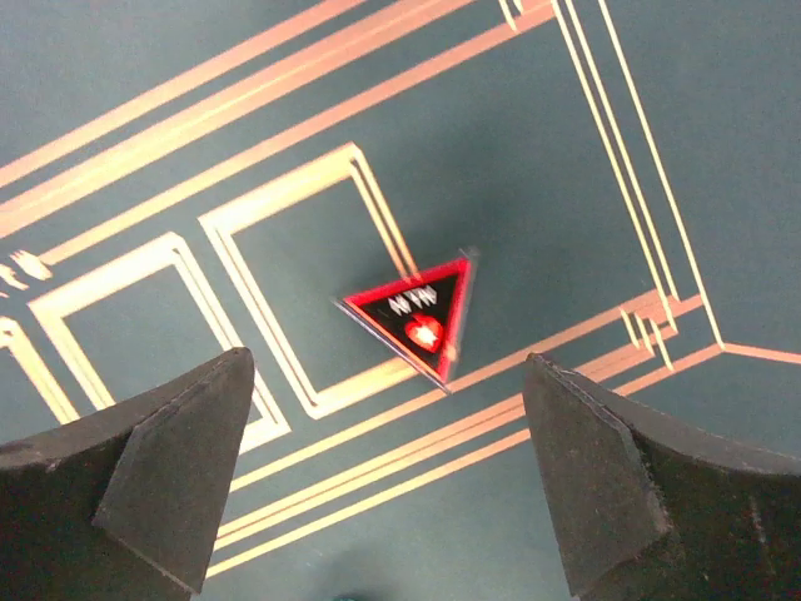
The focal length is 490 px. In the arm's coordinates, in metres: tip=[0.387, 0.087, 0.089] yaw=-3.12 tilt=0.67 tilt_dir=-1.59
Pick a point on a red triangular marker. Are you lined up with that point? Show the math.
Red triangular marker: pixel (416, 313)
Going straight down, the gripper lands at: (385, 305)
Error right in the image ≈ 0.014 m
Error up in the image ≈ -0.003 m
Image right, in the arm's axes = (cos(yaw), sin(yaw)) = (cos(-3.12), sin(-3.12)) = (-1.000, -0.022)
Image up, in the arm's axes = (-sin(yaw), cos(yaw)) = (0.022, -1.000)
Move = error right · image right + error up · image up = 0.014 · (-1.000, -0.022) + (-0.003) · (0.022, -1.000) = (-0.014, 0.003) m
Goal = tip + move = (0.387, 0.087) + (-0.014, 0.003) = (0.373, 0.090) m
Length of the move = √((-0.014)² + 0.003²) = 0.014 m
Lined up (within 0.02 m)? 0.014 < 0.02, so yes
